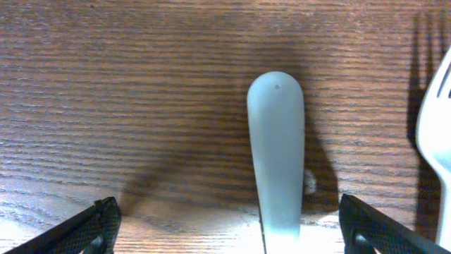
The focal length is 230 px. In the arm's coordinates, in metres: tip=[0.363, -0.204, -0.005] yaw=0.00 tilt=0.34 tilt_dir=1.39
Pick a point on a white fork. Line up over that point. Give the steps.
White fork: at (434, 115)
Where the gripper would land: (222, 206)
Error right in the image ≈ 0.087 m
Error up in the image ≈ 0.039 m
Image right, in the arm's axes = (cos(yaw), sin(yaw)) = (cos(0.00), sin(0.00)) = (1.000, 0.000)
Image up, in the arm's axes = (-sin(yaw), cos(yaw)) = (0.000, 1.000)
Move = error right × image right + error up × image up = 0.087 × (1.000, 0.000) + 0.039 × (0.000, 1.000) = (0.087, 0.039) m
Goal = tip + move = (0.363, -0.204) + (0.087, 0.039) = (0.450, -0.165) m
Length of the move = √(0.087² + 0.039²) = 0.095 m
Lined up already (within 0.02 m)? 0.095 ≥ 0.02, so no
